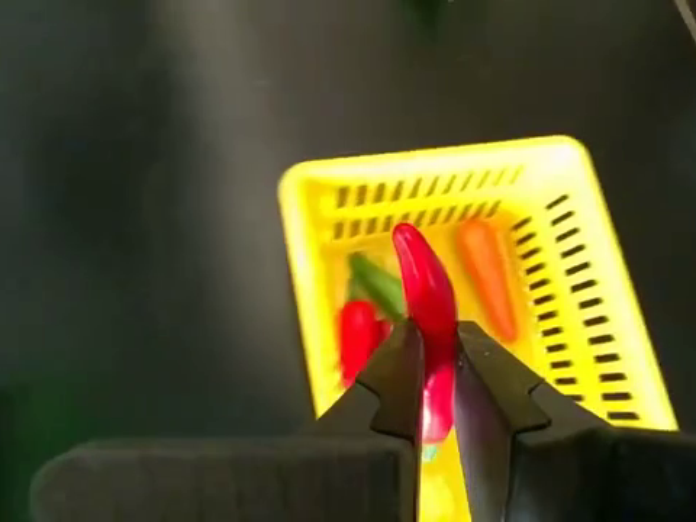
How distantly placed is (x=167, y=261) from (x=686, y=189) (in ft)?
0.843

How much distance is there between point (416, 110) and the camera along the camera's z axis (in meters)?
0.226

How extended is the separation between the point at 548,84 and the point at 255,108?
151 mm

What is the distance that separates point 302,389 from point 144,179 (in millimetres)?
109

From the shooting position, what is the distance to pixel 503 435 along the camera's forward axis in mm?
63

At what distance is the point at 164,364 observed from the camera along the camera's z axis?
184 millimetres

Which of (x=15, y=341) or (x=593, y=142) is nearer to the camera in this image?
(x=15, y=341)

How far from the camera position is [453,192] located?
0.178m

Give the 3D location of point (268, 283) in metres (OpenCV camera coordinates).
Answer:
(-0.032, 0.009, 0.197)

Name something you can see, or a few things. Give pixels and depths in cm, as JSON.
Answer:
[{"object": "slim red chilli", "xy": [424, 297], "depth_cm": 10.3}]

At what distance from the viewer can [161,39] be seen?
8.76 inches

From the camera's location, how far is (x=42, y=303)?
0.608ft

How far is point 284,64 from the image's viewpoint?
226 millimetres

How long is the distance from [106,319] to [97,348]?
0.43 inches

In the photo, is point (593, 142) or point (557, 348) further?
point (593, 142)

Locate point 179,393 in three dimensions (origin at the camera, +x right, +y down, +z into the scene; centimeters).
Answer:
(-6.3, 5.0, 18.1)

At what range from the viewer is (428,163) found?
0.157 m

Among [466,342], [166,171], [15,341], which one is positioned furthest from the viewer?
[166,171]
